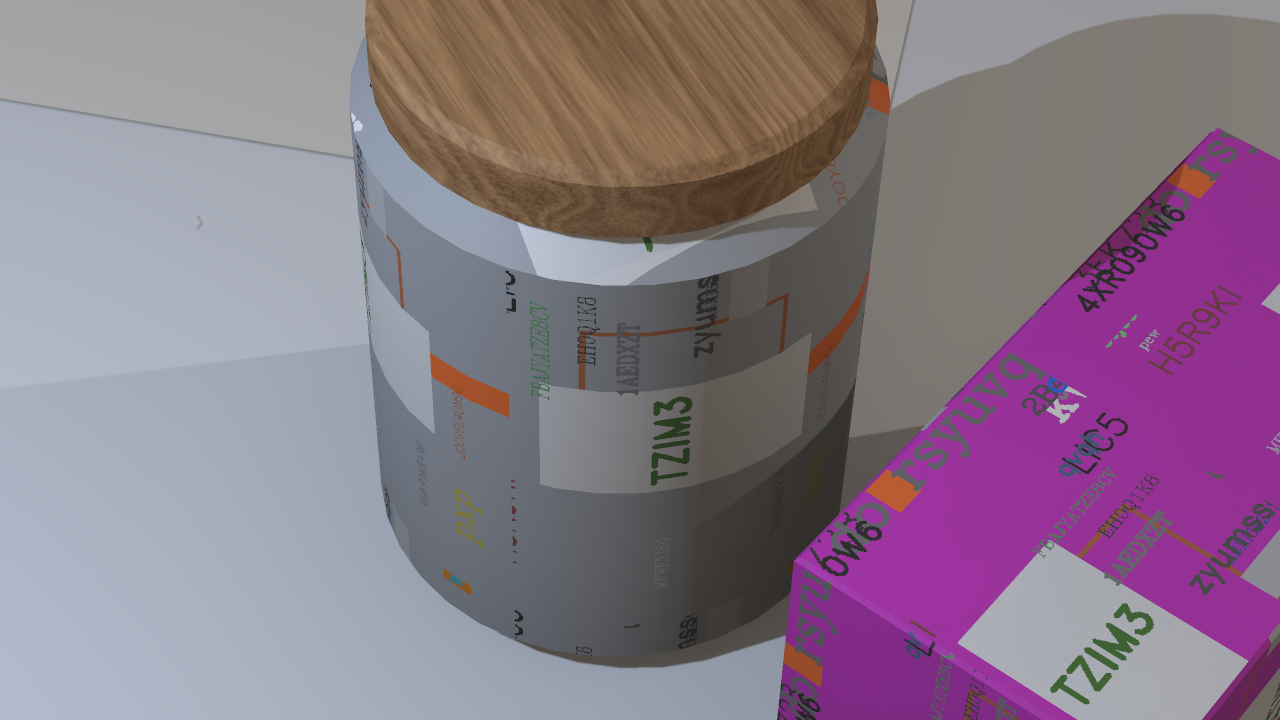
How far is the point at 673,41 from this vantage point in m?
0.421

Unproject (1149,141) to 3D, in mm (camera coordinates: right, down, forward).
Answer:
(112, -48, 590)

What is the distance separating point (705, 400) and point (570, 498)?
0.107 ft

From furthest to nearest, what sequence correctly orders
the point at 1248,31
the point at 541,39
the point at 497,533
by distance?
the point at 1248,31 → the point at 497,533 → the point at 541,39

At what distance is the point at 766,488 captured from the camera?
0.466 meters

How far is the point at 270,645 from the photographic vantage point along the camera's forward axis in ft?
1.628

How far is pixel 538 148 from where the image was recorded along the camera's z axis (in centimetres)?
40.5

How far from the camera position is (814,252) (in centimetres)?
42.7

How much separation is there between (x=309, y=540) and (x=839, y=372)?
11.4 centimetres

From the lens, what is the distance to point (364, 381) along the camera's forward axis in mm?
539

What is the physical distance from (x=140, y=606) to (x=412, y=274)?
0.107m

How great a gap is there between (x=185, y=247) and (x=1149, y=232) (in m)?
0.208

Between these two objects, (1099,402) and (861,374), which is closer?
(1099,402)

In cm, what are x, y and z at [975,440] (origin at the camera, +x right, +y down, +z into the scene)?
(5.5, 1.3, 43.6)

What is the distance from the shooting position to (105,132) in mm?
585

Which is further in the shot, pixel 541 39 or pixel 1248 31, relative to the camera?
pixel 1248 31

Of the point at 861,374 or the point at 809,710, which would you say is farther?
the point at 861,374

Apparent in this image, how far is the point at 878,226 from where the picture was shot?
57.1 centimetres

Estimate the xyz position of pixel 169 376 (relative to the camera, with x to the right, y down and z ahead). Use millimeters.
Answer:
(-95, 3, 539)

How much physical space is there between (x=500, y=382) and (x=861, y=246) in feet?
0.210

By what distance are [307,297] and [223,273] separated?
0.063 feet

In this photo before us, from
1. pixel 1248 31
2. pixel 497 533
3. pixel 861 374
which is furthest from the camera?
pixel 1248 31

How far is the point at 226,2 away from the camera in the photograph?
613mm
